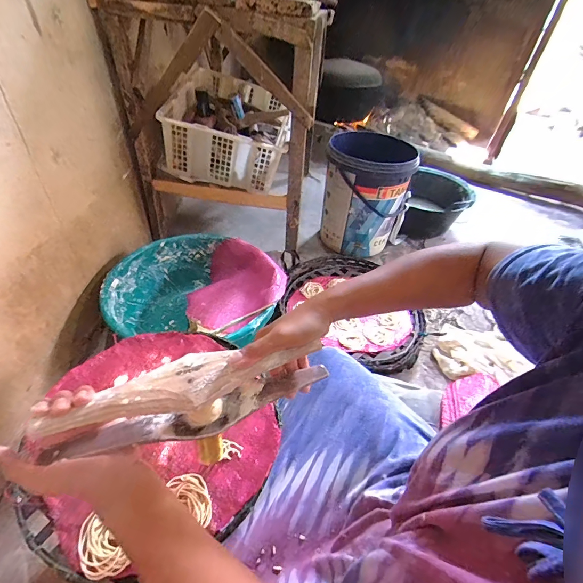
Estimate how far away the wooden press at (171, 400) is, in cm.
37.3
